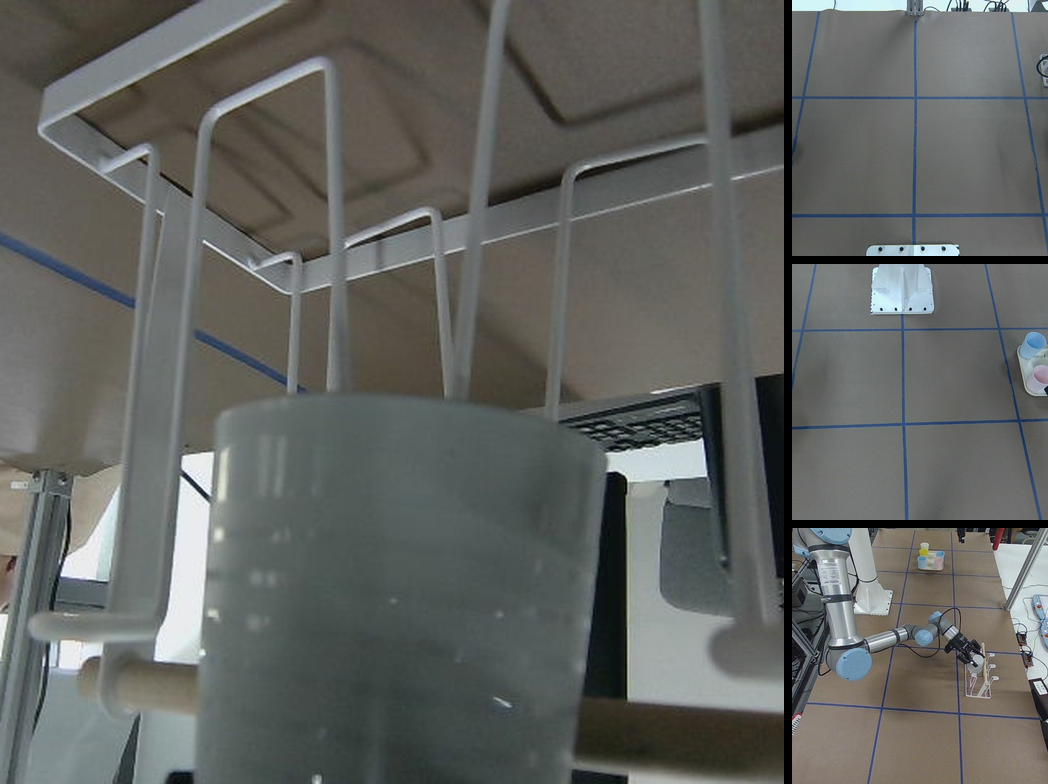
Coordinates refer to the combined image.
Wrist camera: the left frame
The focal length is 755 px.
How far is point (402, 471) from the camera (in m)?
0.108
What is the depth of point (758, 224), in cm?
27.5
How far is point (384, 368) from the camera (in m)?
0.438
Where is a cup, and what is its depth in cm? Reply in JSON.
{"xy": [404, 606], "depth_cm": 10.6}
